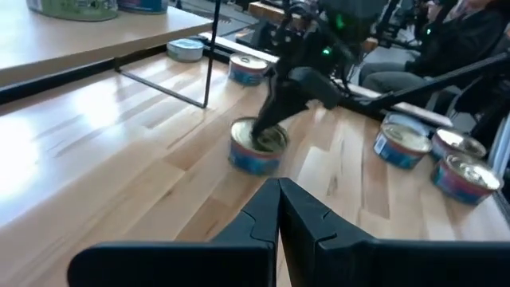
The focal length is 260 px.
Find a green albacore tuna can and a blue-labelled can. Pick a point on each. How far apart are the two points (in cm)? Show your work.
Green albacore tuna can: at (82, 14), depth ≈ 25.7 cm
Blue-labelled can: at (256, 152), depth ≈ 33.7 cm
Difference in the image plane ≈ 22.4 cm
Depth difference = 33.7 - 25.7 = 8.0 cm
Total distance = √(difference in the image plane² + depth difference²) = √(22.4² + 8.0²) = 23.8 cm
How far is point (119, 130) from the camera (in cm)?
36.4
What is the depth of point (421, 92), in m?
0.529
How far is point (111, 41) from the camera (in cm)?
23.9
